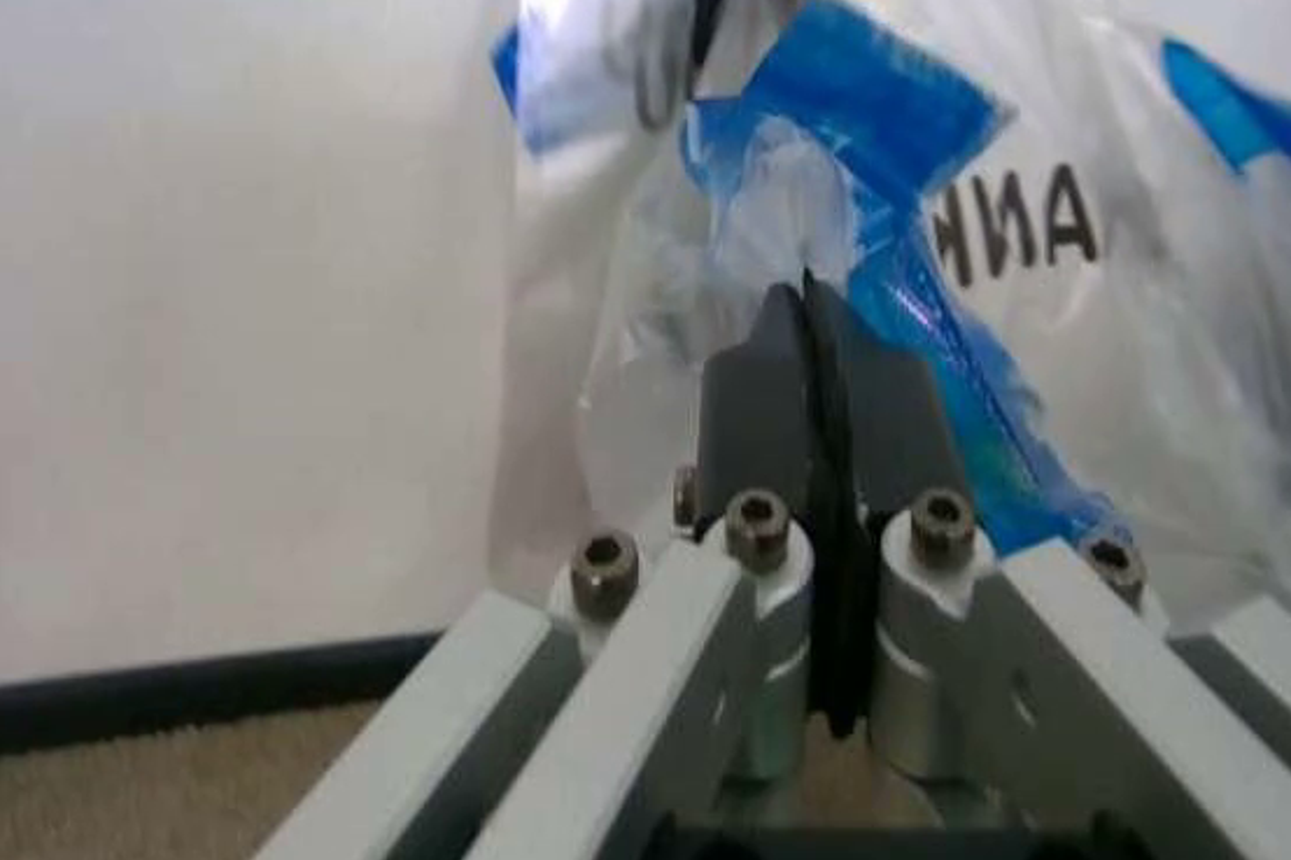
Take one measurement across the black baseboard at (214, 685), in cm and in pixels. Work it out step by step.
True span ≈ 4.1 cm
Opposite edges: (211, 660), (220, 720)
Span in the image = √((220 - 211)² + (720 - 660)²) = 61 px
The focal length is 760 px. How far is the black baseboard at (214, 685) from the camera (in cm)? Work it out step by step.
Depth = focal length × true span / span in the image = 760 × 4.1 / 61 = 51.1 cm
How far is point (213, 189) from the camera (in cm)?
38.3
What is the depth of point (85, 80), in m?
0.345
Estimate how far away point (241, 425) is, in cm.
44.8
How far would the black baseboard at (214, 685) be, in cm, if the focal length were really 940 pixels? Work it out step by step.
Depth = focal length × true span / span in the image = 940 × 4.1 / 61 = 63.2 cm
